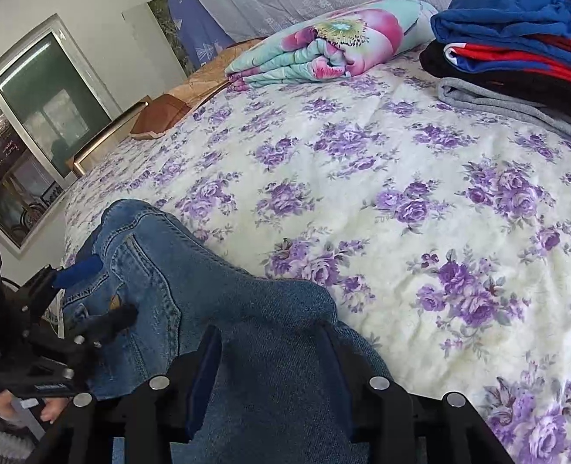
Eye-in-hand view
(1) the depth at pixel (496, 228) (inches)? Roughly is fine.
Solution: about 5 in
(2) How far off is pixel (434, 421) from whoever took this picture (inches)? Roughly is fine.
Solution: about 2 in
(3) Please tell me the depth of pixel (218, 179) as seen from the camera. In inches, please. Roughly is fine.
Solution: about 11 in
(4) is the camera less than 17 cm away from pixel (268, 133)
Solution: no
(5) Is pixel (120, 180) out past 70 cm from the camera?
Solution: no
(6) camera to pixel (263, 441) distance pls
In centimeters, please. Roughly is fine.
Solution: about 9 cm
